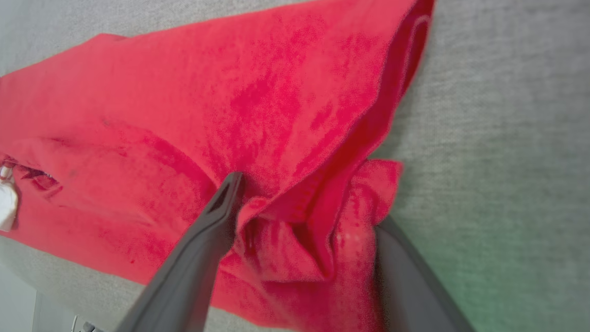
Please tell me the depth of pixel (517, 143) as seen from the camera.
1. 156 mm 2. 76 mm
2.
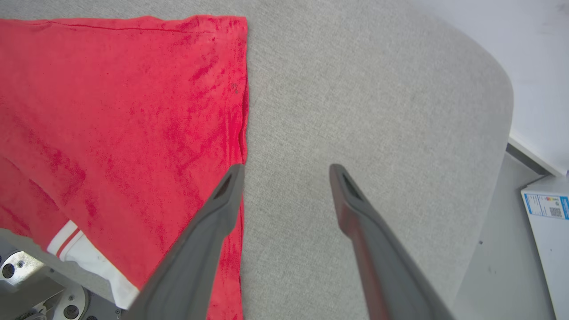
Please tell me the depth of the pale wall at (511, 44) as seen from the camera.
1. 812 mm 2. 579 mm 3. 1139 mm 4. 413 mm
4.
